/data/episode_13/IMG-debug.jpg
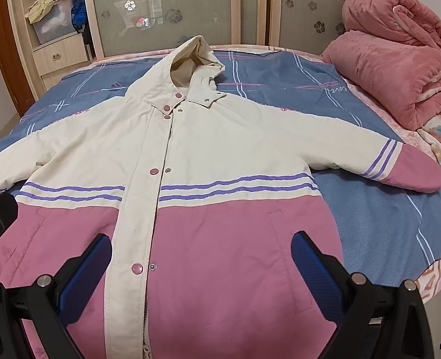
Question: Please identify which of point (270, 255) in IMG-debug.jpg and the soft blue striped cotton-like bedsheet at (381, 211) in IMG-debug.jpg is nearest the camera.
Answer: Closer: point (270, 255) in IMG-debug.jpg

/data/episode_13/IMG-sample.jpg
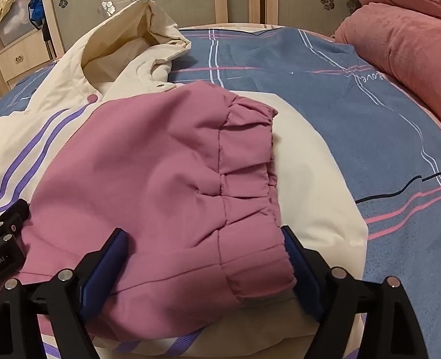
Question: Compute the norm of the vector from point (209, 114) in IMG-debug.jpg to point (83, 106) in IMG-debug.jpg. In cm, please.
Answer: Around 36.4 cm, point to point.

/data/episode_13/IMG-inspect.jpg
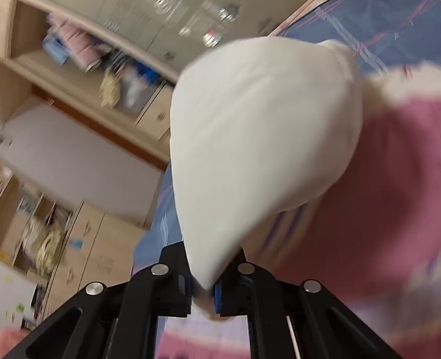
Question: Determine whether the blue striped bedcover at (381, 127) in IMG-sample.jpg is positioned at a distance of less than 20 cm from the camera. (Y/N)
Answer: N.

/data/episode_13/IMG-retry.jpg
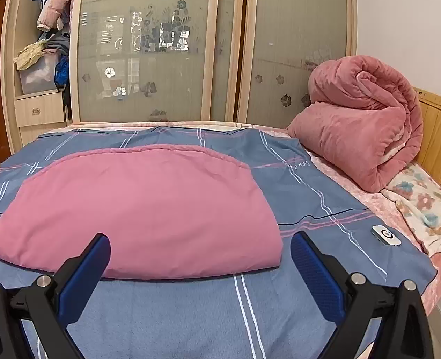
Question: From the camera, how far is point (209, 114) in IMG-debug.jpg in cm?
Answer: 46.8 cm or so.

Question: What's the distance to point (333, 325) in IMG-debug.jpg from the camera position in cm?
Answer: Point (333, 325) in IMG-debug.jpg sits about 18.9 cm away.

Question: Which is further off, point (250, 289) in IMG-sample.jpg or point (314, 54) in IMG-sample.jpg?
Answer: It's point (314, 54) in IMG-sample.jpg.

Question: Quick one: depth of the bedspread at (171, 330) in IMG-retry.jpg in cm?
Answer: Roughly 23.5 cm from the viewpoint.

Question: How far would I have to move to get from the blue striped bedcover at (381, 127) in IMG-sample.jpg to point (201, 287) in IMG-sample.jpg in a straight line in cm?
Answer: I get 31.9 cm.

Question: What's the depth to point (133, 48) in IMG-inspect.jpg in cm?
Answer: It's 92.4 cm away.

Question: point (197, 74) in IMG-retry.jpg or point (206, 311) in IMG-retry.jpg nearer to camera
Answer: Point (206, 311) in IMG-retry.jpg is in front.

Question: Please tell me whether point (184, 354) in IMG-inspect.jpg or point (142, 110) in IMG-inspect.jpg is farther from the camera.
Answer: Point (142, 110) in IMG-inspect.jpg is the farther one.

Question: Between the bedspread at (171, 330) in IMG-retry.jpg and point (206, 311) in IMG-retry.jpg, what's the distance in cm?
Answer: ~5.9 cm

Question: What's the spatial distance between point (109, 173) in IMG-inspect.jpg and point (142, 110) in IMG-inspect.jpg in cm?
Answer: Somewhere around 105.9 cm.

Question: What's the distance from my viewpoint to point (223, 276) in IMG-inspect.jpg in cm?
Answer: Depth: 7.9 cm.

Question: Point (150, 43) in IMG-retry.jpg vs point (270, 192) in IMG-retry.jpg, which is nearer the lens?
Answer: The nearer one is point (270, 192) in IMG-retry.jpg.

